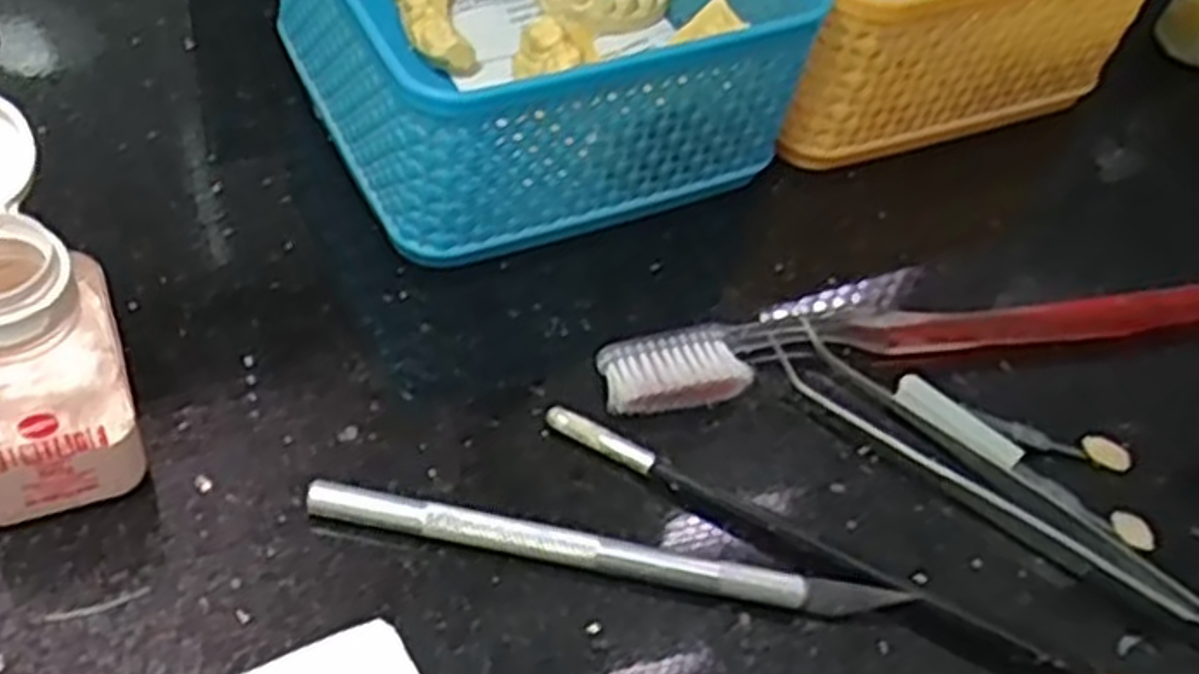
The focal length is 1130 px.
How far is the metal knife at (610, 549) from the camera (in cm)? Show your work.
Edges: (305, 495), (885, 607)
Actual size across the view ≈ 13.7 cm
Apparent size = sqrt((885 - 305)^2 + (607 - 495)^2) = 591 px
Distance = focal length * actual size / apparent size = 1130 * 13.7 / 591 = 26.2 cm
